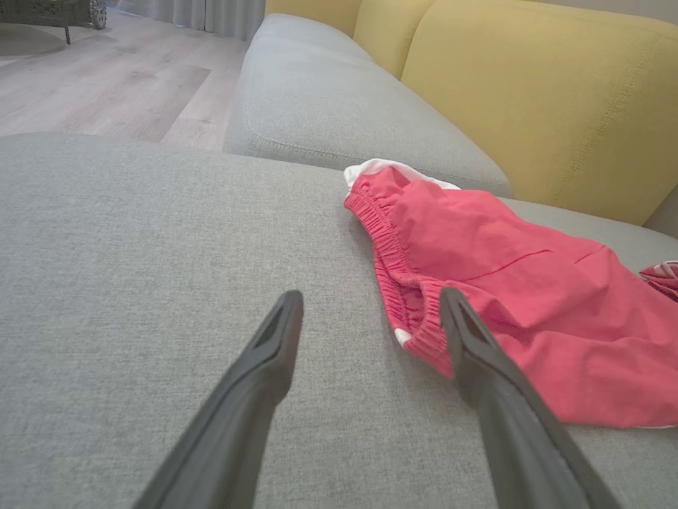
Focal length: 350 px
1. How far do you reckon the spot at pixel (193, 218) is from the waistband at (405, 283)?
Estimated: 6.5 in.
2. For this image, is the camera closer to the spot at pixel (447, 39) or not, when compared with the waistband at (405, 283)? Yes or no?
no
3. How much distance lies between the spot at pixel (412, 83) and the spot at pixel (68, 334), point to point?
~57.6 in
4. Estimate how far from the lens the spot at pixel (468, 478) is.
I'd estimate 6.1 in.
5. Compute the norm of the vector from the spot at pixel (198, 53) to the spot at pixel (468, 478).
About 112.4 in, straight-line.
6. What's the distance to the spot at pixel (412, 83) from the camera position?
Roughly 54.2 in from the viewpoint.
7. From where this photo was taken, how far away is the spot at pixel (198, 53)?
It's about 94.7 in away.
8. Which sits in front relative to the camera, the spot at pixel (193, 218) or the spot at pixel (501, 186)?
That's the spot at pixel (193, 218).
